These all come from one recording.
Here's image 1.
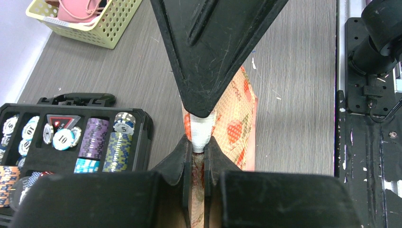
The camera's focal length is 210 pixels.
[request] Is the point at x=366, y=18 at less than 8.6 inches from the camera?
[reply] no
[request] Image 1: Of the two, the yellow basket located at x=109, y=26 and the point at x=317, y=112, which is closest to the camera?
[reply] the point at x=317, y=112
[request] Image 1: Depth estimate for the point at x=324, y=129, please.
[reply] approximately 13.9 inches
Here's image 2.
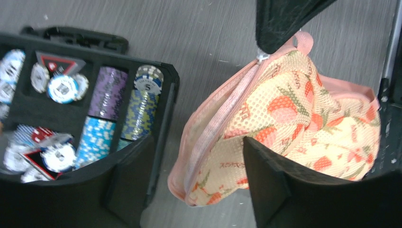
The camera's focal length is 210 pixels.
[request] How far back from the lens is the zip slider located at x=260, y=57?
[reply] approximately 5.2 inches
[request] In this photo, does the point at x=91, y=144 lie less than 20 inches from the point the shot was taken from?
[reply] yes
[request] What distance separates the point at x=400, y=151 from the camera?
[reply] approximately 12.9 inches
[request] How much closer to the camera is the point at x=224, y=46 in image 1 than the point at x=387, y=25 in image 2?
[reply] 10.7 inches
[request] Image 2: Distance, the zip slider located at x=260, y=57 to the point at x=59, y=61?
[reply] approximately 11.7 inches
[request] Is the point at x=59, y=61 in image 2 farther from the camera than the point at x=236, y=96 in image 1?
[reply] yes
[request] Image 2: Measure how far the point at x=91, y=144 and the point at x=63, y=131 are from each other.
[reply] approximately 2.1 inches
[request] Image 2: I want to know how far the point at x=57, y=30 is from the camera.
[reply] approximately 13.0 inches
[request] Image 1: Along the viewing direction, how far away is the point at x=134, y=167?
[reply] approximately 13.3 inches
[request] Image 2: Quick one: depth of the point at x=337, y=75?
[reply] approximately 13.7 inches
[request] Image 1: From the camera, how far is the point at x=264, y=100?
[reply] approximately 15.3 inches
